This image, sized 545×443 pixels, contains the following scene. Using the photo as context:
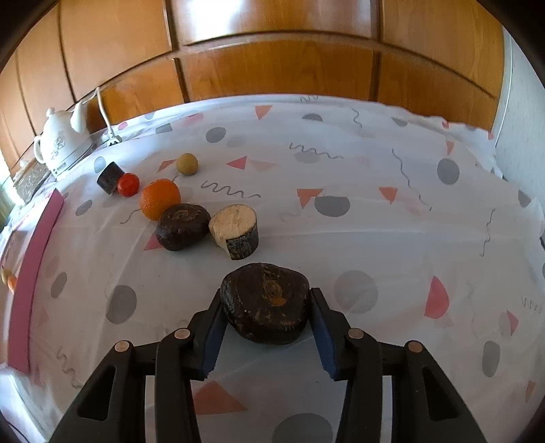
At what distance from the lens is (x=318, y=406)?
0.079 metres

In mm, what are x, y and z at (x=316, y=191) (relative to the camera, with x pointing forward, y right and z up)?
(186, 45, 42)

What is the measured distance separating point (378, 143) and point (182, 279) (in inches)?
9.58

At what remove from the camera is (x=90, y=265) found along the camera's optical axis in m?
0.145

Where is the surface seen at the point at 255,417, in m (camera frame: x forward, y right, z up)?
(0.078, -0.006, -0.091)

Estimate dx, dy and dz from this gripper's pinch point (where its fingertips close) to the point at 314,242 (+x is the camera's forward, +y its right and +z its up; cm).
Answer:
(2.0, 3.3, 3.3)

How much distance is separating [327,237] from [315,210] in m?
0.029

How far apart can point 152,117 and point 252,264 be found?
1.461ft

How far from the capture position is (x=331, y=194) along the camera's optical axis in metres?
0.182

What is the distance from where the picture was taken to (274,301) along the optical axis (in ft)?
0.326

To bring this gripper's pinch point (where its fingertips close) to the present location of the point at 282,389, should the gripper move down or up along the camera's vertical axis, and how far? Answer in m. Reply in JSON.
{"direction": "down", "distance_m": 0.042}

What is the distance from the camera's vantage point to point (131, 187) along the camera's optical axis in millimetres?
198

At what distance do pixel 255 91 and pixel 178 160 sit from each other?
24.9 centimetres

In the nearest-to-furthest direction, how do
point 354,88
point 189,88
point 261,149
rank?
1. point 261,149
2. point 354,88
3. point 189,88

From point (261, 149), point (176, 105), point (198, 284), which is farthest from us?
point (176, 105)

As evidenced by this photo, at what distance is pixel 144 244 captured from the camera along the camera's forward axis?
6.21 inches

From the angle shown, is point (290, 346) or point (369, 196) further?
point (369, 196)

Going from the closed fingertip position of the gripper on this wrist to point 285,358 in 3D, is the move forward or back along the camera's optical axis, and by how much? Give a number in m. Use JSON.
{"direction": "back", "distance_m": 0.030}

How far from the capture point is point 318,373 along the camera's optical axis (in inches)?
3.63

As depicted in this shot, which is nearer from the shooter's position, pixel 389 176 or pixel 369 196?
pixel 369 196

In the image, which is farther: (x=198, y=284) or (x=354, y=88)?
(x=354, y=88)

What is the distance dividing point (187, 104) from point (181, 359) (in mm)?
449

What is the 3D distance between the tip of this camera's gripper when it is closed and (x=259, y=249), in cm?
3.5

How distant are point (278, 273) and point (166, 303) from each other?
0.257 feet

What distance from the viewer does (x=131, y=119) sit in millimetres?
366

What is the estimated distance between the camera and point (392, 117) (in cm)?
23.2

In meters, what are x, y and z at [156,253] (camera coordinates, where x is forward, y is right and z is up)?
(0.152, -0.089, -0.013)
